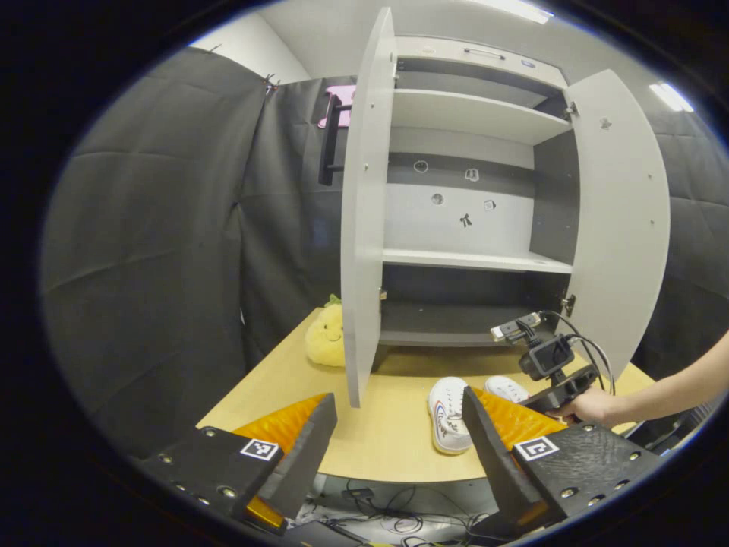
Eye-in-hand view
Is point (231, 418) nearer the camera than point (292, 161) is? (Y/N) Y
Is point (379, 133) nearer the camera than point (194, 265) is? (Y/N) Y
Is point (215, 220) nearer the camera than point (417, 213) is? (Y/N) N
